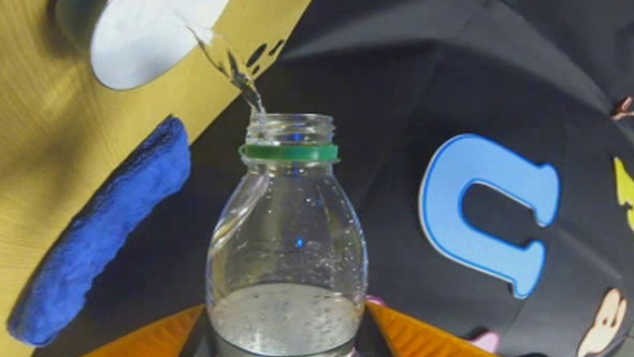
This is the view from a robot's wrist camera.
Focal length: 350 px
What is the distance between the camera and point x=167, y=331? A rough figure will do.
Answer:
4 inches from the camera.
how far away is point x=314, y=179 from the camera in this shot
A rough figure will do.
Answer:
Its depth is about 5 inches.
Which one is less deep in the scene, point x=277, y=272 or point x=402, y=281?
Answer:
Point x=277, y=272, it seems.
the camera and point x=235, y=324 less than 2 inches apart? Yes or no?
Answer:
no
